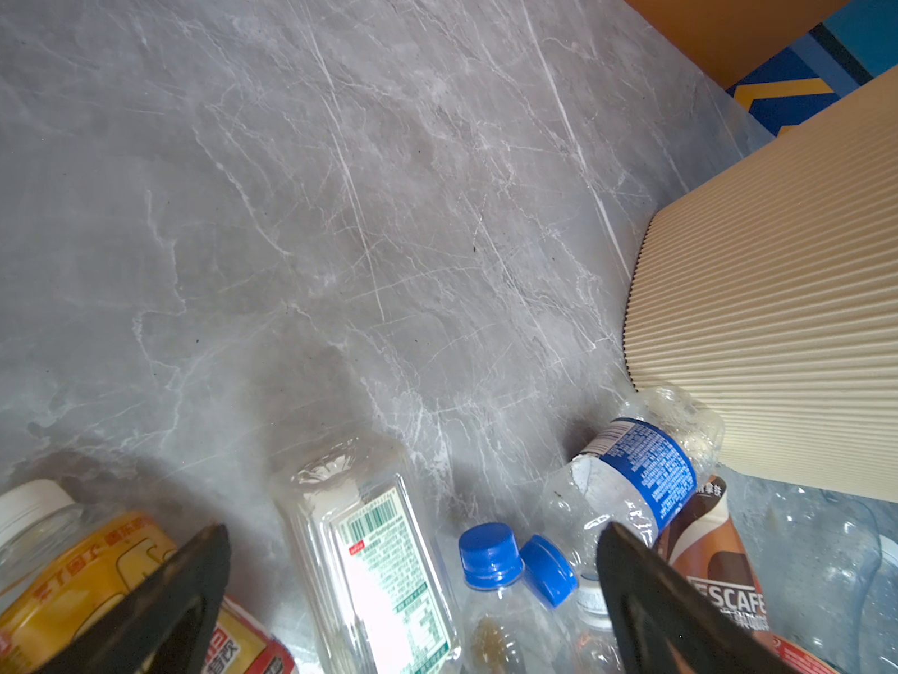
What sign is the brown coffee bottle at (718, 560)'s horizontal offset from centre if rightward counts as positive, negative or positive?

Positive

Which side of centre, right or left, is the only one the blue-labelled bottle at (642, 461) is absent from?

Left

